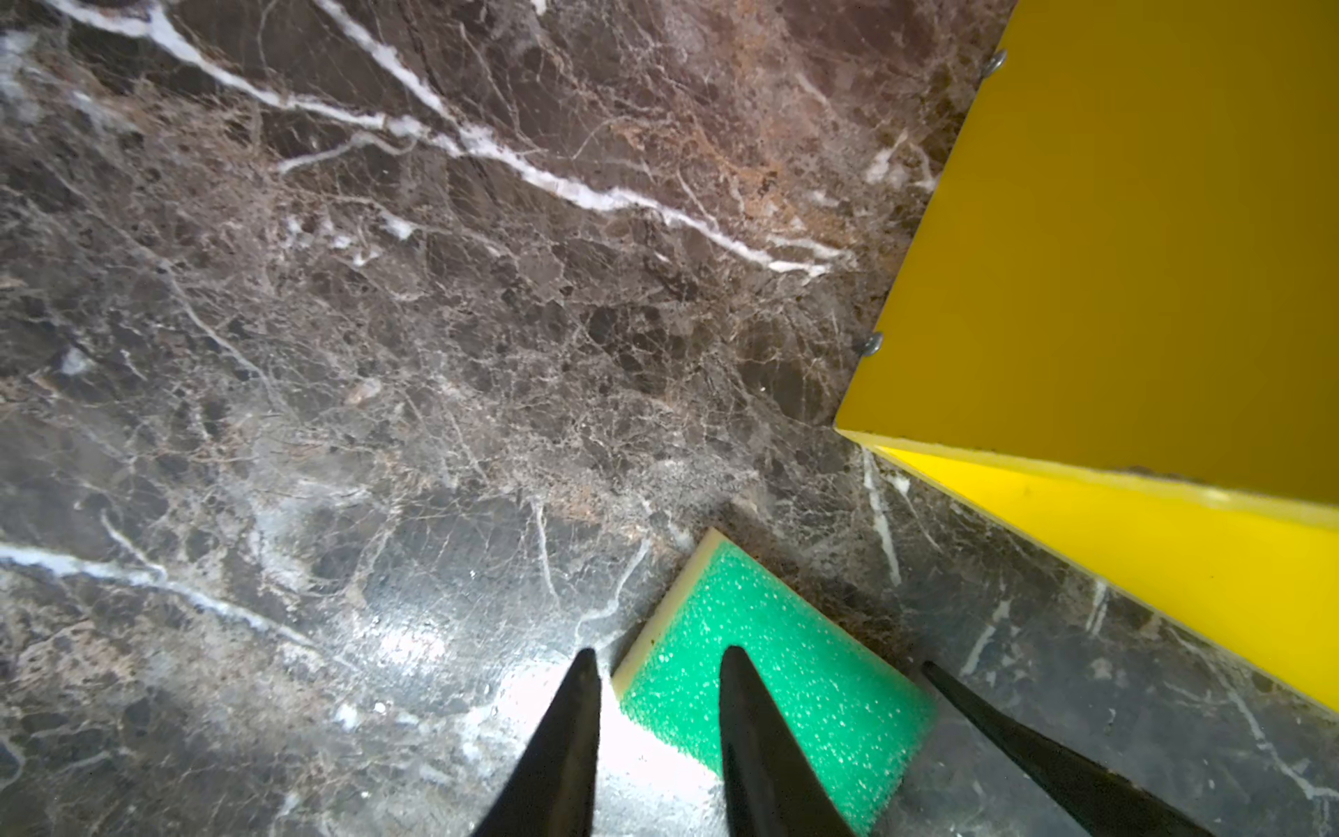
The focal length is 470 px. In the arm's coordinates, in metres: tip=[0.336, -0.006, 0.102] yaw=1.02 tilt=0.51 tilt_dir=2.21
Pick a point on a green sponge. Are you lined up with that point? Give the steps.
Green sponge: pixel (858, 713)
Going straight down, the gripper lands at: (604, 545)
Offset right in the image ≈ 0.092 m
Offset up in the image ≈ -0.058 m
Image right, in the arm's axes = (cos(yaw), sin(yaw)) = (cos(1.02), sin(1.02)) = (0.523, 0.852)
Image up, in the arm's axes = (-sin(yaw), cos(yaw)) = (-0.852, 0.523)
Move = offset right × image right + offset up × image up = 0.092 × (0.523, 0.852) + (-0.058) × (-0.852, 0.523) = (0.098, 0.048) m
Goal = tip + move = (0.336, -0.006) + (0.098, 0.048) = (0.434, 0.042) m
Length of the move = √(0.098² + 0.048²) = 0.109 m
Lined up (within 0.02 m)? 0.109 ≥ 0.02, so no
